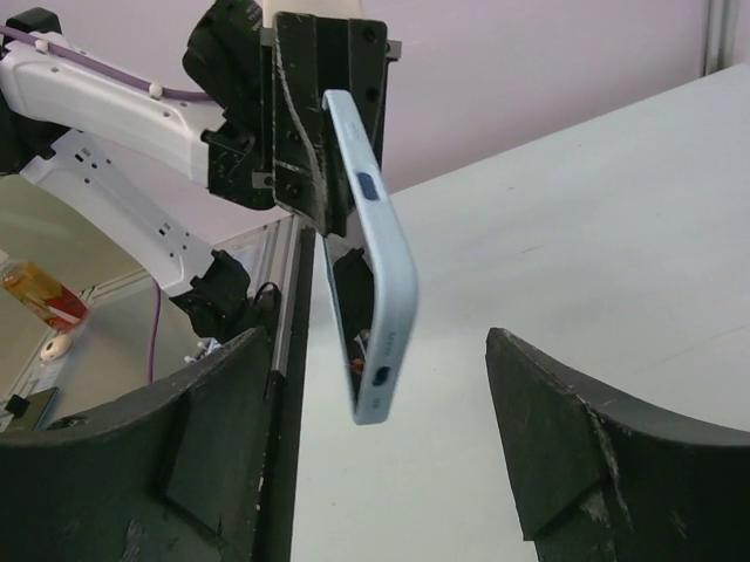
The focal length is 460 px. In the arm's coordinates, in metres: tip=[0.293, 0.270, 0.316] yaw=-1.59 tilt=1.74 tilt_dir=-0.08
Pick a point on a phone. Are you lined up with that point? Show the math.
Phone: at (376, 334)
Where the gripper would land, going straight down: below the image
Gap right in the image ≈ 0.006 m
Gap up in the image ≈ -0.015 m (measured parallel to the ground, though from here the point appears above the landing spot)
Image right, in the arm's axes = (cos(yaw), sin(yaw)) = (cos(-1.59), sin(-1.59)) = (-0.019, -1.000)
Image up, in the arm's axes = (-sin(yaw), cos(yaw)) = (1.000, -0.019)
Move = gap right · image right + gap up · image up = 0.006 · (-0.019, -1.000) + (-0.015) · (1.000, -0.019) = (-0.015, -0.006) m
Goal = tip + move = (0.293, 0.270) + (-0.015, -0.006) = (0.278, 0.264) m
Length of the move = √((-0.015)² + (-0.006)²) = 0.016 m
Lined up (within 0.02 m)? 0.016 < 0.02, so yes
